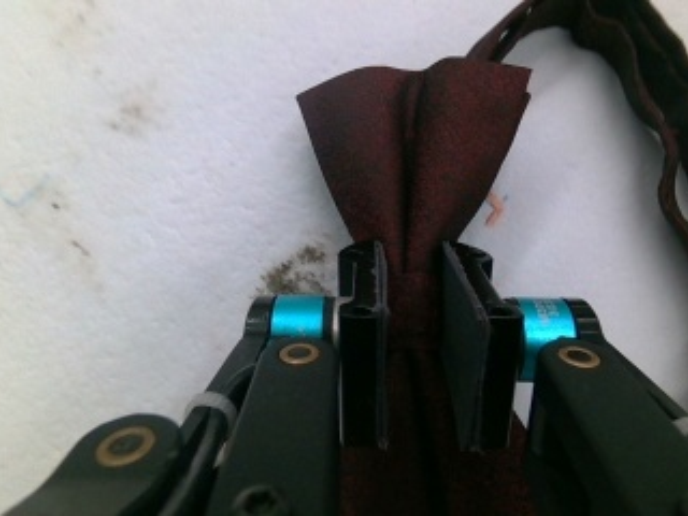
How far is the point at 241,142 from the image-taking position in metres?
0.135

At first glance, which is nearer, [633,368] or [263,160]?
[633,368]

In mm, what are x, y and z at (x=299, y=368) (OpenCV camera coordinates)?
(-6, 16, 68)

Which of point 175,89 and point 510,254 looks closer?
point 510,254

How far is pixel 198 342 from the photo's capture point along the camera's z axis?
0.408 feet

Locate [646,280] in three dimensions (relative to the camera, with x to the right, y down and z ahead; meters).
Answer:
(0.076, 0.006, 0.114)

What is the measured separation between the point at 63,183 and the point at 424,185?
107 millimetres

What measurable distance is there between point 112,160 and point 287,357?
100mm

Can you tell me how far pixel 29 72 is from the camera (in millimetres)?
149

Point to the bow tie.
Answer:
(416, 138)

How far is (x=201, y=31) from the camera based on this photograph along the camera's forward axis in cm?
14.5

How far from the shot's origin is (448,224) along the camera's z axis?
0.098 meters

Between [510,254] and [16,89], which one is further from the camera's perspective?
[16,89]

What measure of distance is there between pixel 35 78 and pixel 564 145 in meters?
0.159

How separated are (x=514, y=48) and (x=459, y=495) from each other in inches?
4.61

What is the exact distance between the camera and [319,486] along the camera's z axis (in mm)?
48

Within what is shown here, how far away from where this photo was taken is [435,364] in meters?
0.096

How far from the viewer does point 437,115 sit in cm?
9.5
